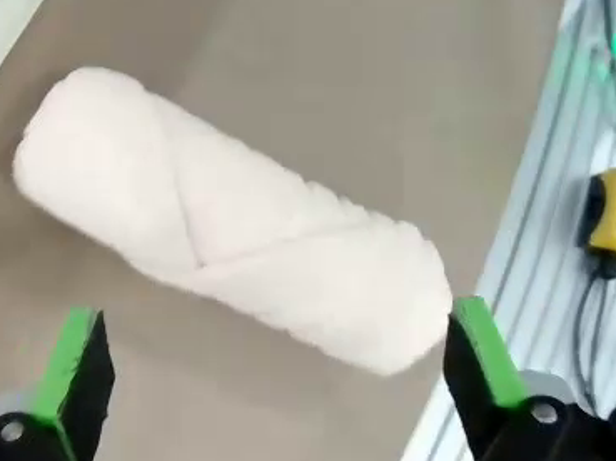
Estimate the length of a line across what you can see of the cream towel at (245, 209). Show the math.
Physical span ≈ 7.1 cm
Edges: (201, 295), (272, 159)
Span in the image = √((272 − 201)² + (295 − 159)²) = 153 px
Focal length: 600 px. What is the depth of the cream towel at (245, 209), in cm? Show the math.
Distance = focal length × physical span / span in the image = 600 × 7.1 / 153 = 27.8 cm
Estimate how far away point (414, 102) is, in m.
0.36
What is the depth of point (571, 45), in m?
0.61
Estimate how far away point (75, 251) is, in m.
0.30
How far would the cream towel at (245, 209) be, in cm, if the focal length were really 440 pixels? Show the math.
Distance = focal length × physical span / span in the image = 440 × 7.1 / 153 = 20.4 cm
